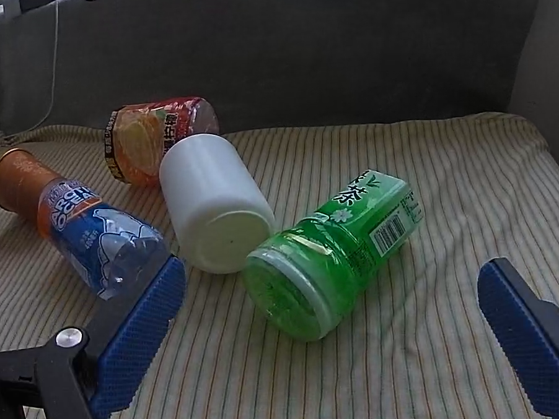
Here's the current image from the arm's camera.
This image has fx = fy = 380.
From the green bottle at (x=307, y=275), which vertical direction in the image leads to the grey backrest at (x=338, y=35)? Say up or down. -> up
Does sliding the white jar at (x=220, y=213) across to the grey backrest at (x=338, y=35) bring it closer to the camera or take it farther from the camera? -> farther
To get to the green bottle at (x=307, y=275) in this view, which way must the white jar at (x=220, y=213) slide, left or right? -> right
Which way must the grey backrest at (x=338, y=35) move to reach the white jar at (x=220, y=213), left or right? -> left
